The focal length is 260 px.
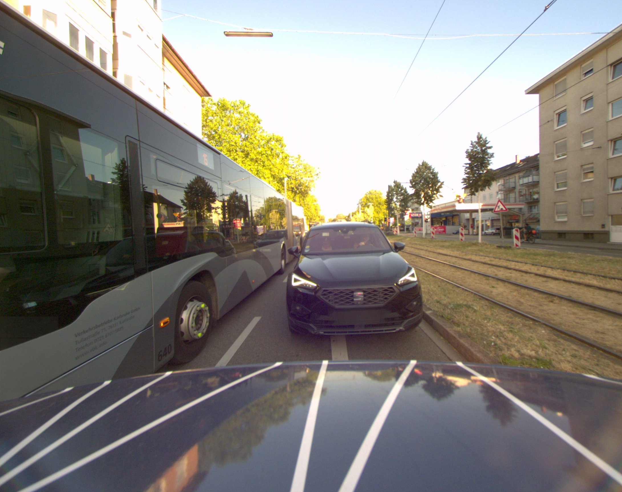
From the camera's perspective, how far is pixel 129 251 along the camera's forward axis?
7.40ft

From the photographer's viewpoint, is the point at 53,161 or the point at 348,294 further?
the point at 348,294

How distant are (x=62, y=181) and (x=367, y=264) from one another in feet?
11.6

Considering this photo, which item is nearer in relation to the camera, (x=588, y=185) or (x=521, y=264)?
(x=521, y=264)

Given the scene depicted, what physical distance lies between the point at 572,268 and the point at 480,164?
10.2 m

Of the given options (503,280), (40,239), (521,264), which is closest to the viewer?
(40,239)

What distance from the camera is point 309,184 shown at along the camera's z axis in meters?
49.0

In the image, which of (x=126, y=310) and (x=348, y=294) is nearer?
(x=126, y=310)

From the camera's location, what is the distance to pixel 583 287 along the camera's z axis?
6.19 m

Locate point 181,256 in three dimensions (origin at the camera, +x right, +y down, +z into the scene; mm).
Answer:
(-1458, 105, 3078)

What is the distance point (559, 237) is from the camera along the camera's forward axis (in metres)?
21.7

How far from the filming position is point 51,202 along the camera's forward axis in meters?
1.73

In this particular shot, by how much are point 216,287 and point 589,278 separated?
32.7 ft

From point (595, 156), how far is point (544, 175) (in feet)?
15.0

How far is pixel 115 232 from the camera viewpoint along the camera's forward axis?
7.00 feet

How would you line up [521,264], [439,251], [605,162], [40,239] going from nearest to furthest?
[40,239] < [521,264] < [439,251] < [605,162]

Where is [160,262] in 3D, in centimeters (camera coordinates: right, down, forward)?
(-172, 18, 313)

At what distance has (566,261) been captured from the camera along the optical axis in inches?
394

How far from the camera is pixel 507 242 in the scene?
22.7 meters

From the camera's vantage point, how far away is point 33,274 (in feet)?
5.19

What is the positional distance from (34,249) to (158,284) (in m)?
1.03

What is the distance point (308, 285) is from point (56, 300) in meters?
2.20

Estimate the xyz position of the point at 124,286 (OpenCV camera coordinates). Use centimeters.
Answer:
(-147, 32, 219)
